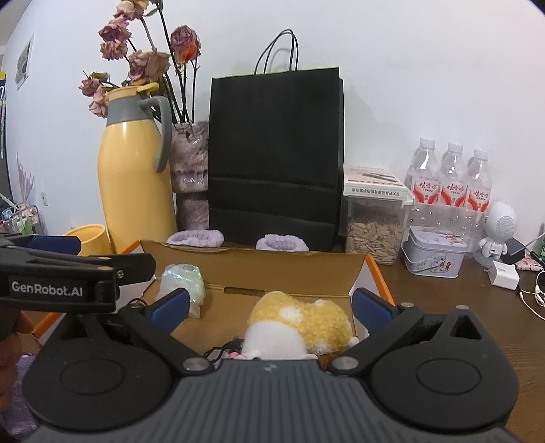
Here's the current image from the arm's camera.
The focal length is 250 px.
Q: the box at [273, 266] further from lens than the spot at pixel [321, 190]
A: no
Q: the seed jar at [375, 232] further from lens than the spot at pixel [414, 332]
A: yes
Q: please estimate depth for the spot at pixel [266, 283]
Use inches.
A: 13.4 in
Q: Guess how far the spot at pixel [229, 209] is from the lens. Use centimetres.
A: 49.9 cm
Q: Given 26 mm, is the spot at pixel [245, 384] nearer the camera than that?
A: no
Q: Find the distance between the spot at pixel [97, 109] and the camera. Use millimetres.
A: 383 mm
